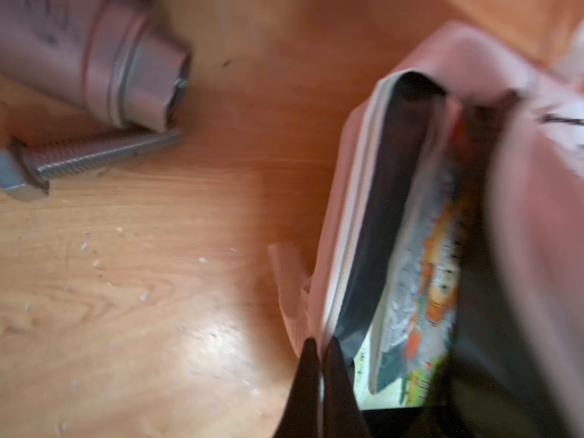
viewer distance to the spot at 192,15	127 millimeters.
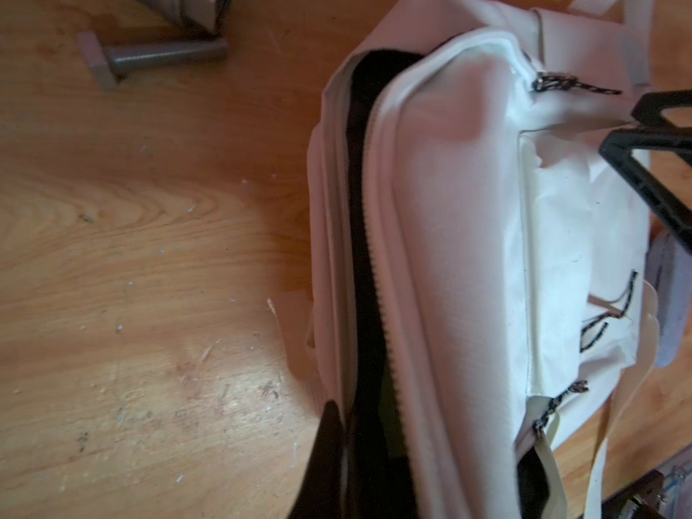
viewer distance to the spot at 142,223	161 millimeters.
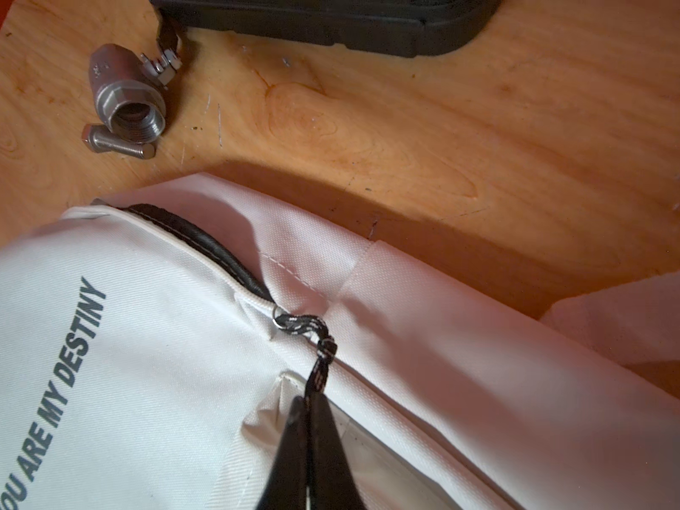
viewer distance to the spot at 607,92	146 millimeters.
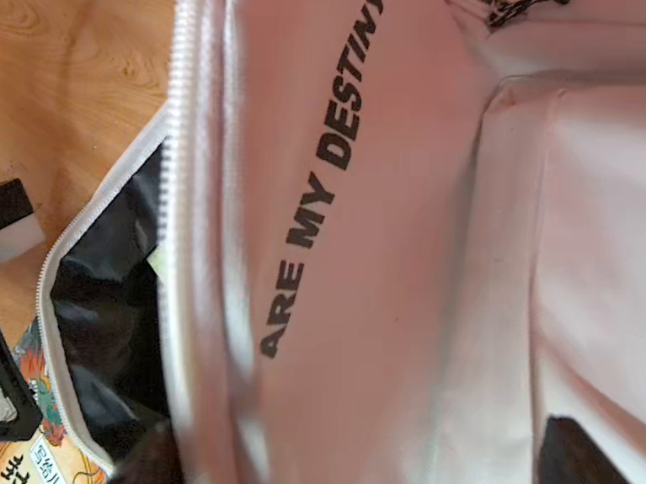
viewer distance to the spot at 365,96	164 millimeters.
